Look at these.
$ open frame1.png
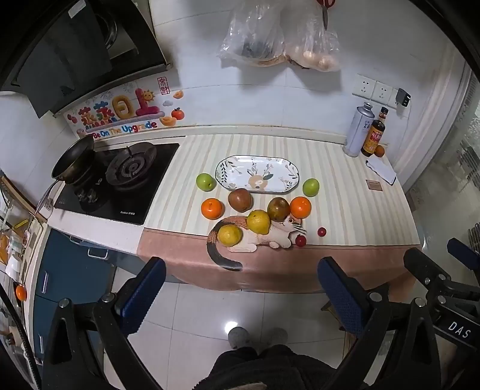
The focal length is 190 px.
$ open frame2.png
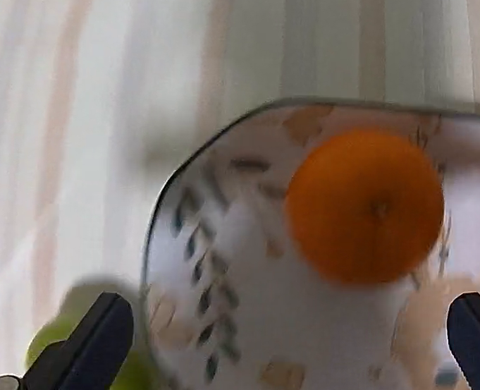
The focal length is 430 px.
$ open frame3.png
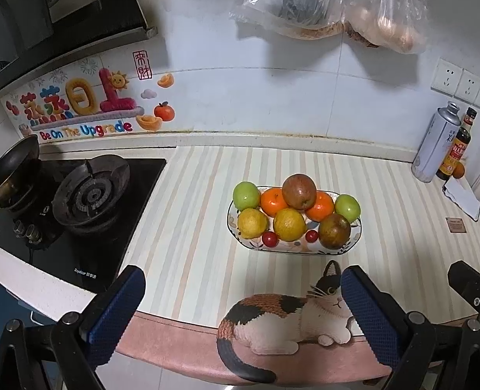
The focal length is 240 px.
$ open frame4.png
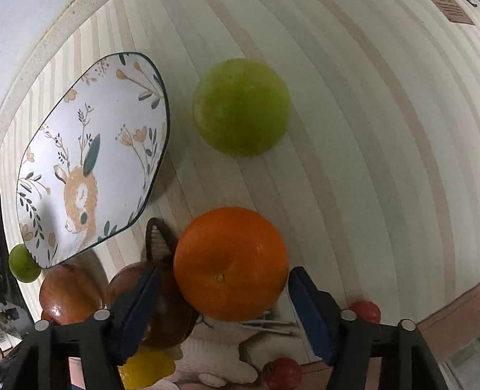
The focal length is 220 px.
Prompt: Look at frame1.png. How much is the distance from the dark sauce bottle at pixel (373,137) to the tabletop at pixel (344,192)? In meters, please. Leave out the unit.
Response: 0.308

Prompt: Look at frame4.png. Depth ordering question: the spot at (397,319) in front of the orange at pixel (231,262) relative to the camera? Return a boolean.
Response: false

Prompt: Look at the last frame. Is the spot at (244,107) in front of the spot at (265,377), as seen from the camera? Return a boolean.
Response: true

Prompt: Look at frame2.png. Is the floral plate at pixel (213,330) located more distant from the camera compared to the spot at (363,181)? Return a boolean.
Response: true

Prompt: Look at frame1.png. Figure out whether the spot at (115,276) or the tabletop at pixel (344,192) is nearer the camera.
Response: tabletop at pixel (344,192)

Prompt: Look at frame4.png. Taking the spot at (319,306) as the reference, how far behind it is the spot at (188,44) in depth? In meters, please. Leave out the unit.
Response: 0.085

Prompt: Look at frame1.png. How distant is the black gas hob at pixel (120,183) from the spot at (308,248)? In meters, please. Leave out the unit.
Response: 0.707

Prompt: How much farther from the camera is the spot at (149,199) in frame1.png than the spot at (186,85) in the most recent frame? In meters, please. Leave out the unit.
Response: 0.436

